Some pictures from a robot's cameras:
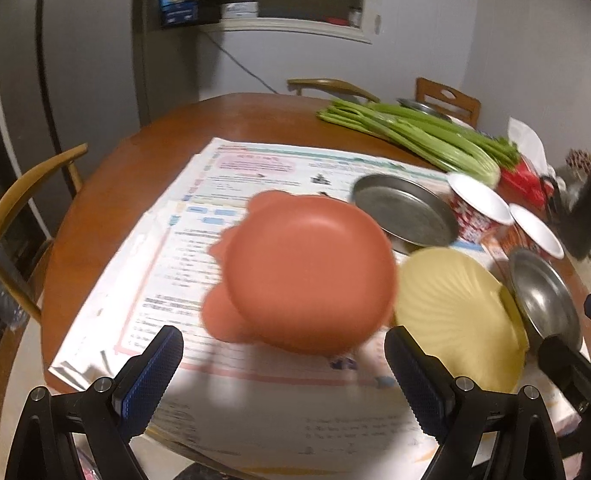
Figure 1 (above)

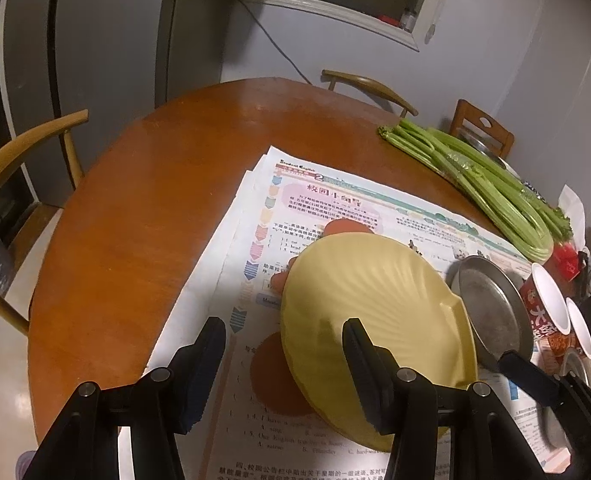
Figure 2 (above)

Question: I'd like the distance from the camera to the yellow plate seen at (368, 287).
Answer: ~6.6 inches

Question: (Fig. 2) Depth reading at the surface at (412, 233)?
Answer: ~10.8 inches

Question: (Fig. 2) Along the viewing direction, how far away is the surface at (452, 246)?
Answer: ~11.0 inches

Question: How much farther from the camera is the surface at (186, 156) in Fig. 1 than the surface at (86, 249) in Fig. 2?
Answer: 8.1 inches

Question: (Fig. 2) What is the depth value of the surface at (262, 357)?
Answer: ~5.8 inches

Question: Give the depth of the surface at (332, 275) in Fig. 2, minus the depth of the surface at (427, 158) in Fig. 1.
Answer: -11.4 inches

